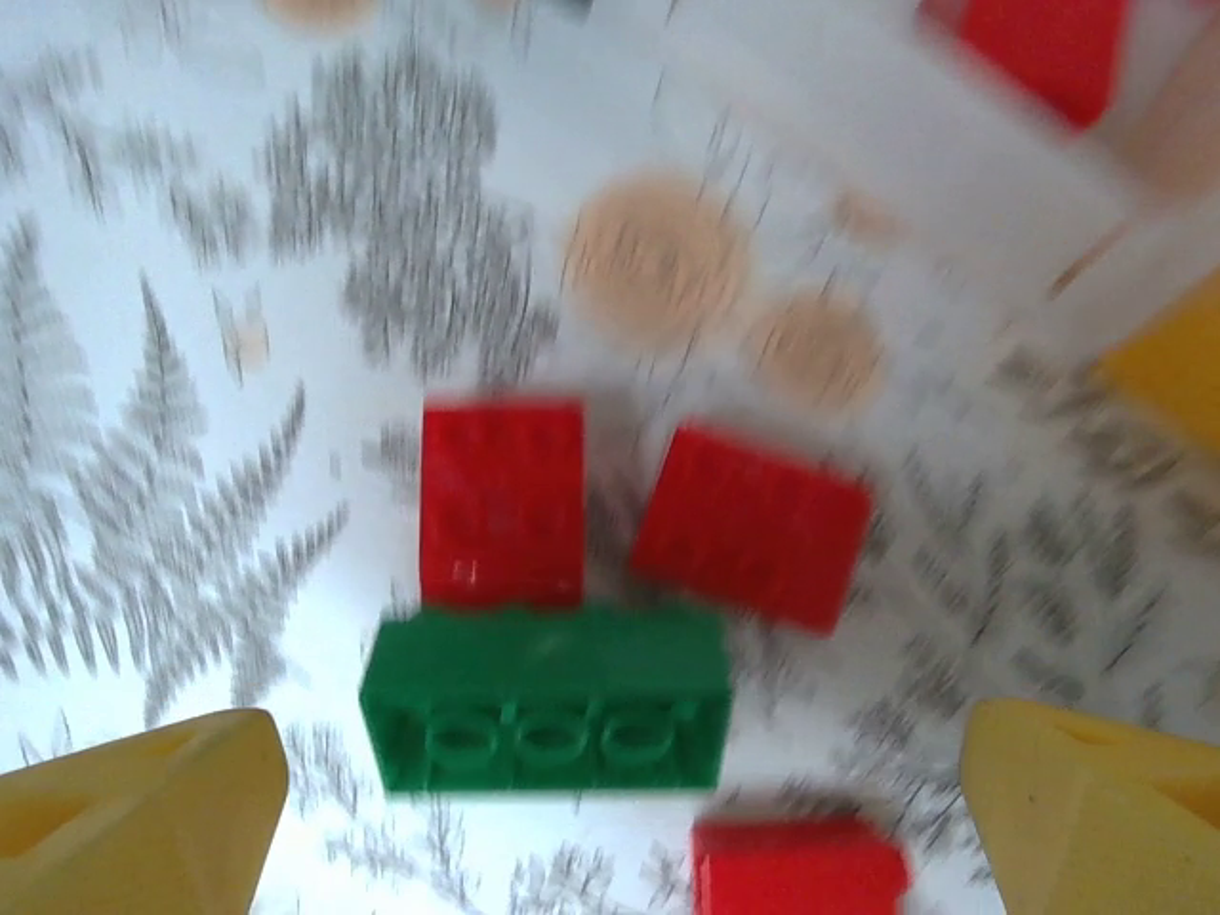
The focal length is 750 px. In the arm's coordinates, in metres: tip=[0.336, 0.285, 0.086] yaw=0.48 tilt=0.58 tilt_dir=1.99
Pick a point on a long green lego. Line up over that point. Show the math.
Long green lego: at (599, 696)
Spot straight below the gripper: (614, 692)
Offset right in the picture ≈ -0.003 m
Offset up in the picture ≈ -0.001 m
Picture right, in the arm's axes = (cos(yaw), sin(yaw)) = (cos(0.48), sin(0.48)) = (0.887, 0.462)
Picture up, in the arm's axes = (-sin(yaw), cos(yaw)) = (-0.462, 0.887)
Move = offset right * picture right + offset up * picture up = -0.003 * (0.887, 0.462) + (-0.001) * (-0.462, 0.887) = (-0.002, -0.002) m
Goal = tip + move = (0.336, 0.285) + (-0.002, -0.002) = (0.334, 0.283) m
Length of the move = sqrt((-0.002)^2 + (-0.002)^2) = 0.003 m
Lined up already (within 0.02 m)? 0.003 < 0.02, so yes
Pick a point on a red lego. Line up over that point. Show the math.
Red lego: at (752, 528)
Spot straight below the gripper: (614, 692)
Offset right in the picture ≈ 0.027 m
Offset up in the picture ≈ 0.029 m
Picture right, in the arm's axes = (cos(yaw), sin(yaw)) = (cos(0.48), sin(0.48)) = (0.887, 0.462)
Picture up, in the arm's axes = (-sin(yaw), cos(yaw)) = (-0.462, 0.887)
Move = offset right * picture right + offset up * picture up = 0.027 * (0.887, 0.462) + 0.029 * (-0.462, 0.887) = (0.011, 0.038) m
Goal = tip + move = (0.336, 0.285) + (0.011, 0.038) = (0.347, 0.323) m
Length of the move = sqrt(0.011^2 + 0.038^2) = 0.040 m
Lined up already (within 0.02 m)? 0.040 >= 0.02, so no
